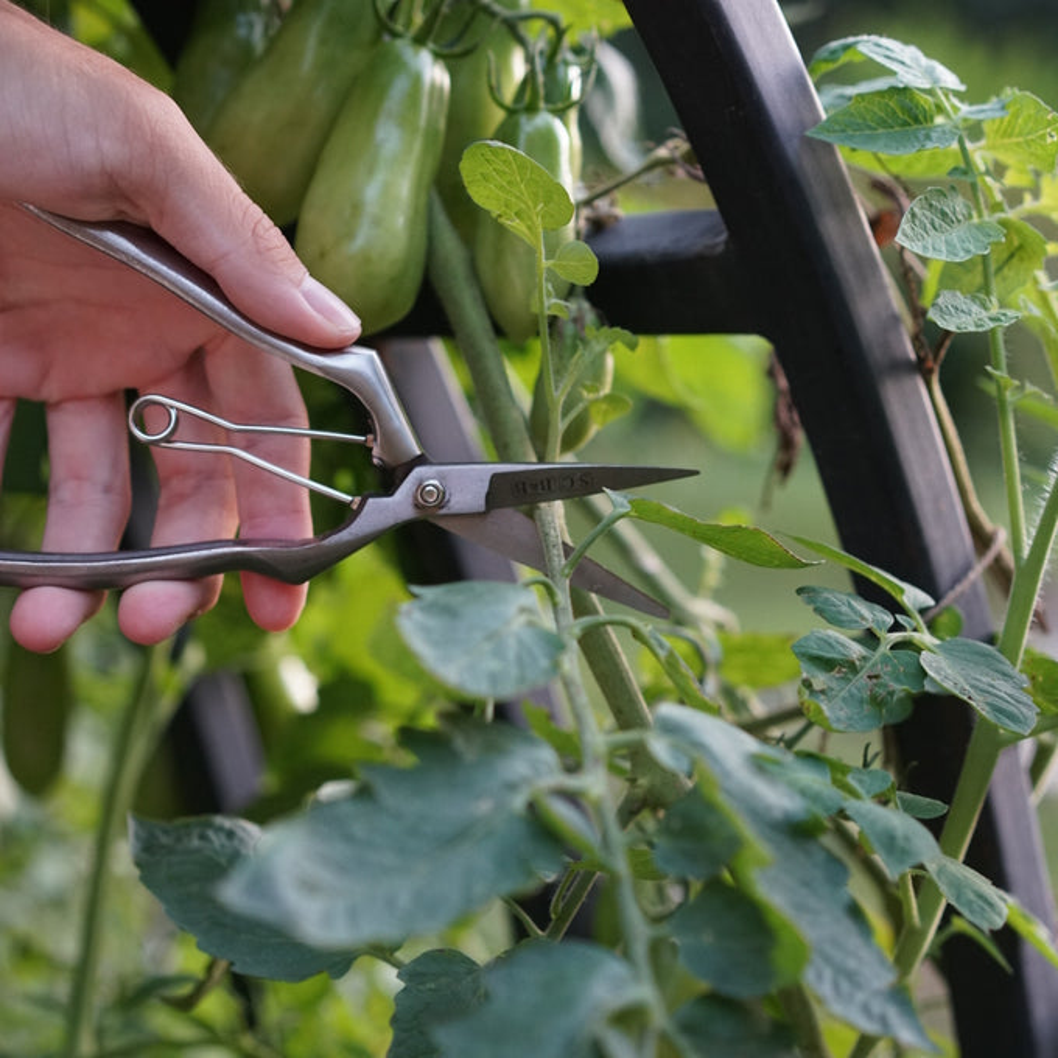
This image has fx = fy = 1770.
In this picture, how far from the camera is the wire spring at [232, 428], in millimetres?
The z-distance from the camera to the wire spring at [232, 428] is 414 millimetres.

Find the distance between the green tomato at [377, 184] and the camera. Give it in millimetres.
Along the camera's viewing axis, the green tomato at [377, 184] is 415 millimetres out.

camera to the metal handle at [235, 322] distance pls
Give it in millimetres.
The metal handle at [235, 322] is at a depth of 394 millimetres.

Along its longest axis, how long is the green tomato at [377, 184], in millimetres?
Judging from the image, the green tomato at [377, 184] is about 69 millimetres long.

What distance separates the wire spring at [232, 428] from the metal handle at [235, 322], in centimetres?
The Euclidean distance from the wire spring at [232, 428] to the metal handle at [235, 322] measures 3.0 centimetres.

